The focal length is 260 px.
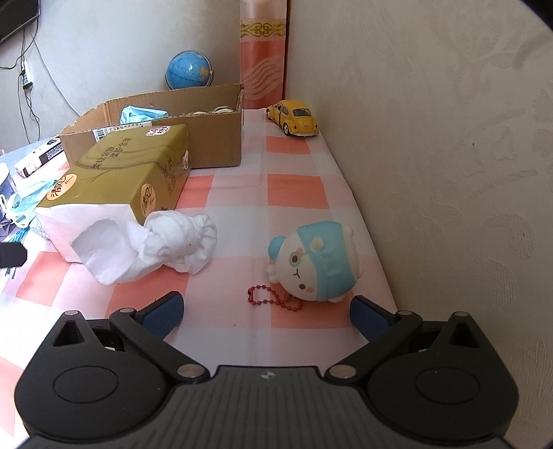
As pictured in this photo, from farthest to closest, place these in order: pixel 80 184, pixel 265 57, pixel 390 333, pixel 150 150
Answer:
pixel 265 57 → pixel 150 150 → pixel 80 184 → pixel 390 333

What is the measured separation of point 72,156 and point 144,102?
14.4 cm

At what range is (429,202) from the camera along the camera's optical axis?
13.3cm

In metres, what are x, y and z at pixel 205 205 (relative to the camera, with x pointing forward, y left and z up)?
(0.225, 0.057, 0.028)

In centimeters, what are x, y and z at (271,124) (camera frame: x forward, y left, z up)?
(38.4, -0.2, 17.9)

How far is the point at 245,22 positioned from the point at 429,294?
841 mm

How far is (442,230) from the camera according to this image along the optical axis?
0.120m

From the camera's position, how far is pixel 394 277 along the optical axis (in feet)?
0.562

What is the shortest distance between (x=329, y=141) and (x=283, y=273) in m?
0.248

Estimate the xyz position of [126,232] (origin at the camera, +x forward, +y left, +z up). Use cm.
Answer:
(12.4, 7.7, 0.2)

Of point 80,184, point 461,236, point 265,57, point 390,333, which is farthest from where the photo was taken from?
point 265,57

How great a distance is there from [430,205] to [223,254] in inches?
5.61

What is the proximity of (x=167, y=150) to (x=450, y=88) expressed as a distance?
7.96 inches

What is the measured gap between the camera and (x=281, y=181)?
25.5 cm

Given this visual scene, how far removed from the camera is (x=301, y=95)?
50.1 cm

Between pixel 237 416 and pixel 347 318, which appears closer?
pixel 237 416

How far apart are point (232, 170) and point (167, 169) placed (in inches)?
3.65

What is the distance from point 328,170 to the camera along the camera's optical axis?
27.9 cm

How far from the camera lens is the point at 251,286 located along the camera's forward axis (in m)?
0.163

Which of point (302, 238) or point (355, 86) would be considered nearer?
point (302, 238)

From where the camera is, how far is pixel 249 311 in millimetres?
151

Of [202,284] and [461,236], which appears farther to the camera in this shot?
[202,284]

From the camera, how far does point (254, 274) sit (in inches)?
6.72
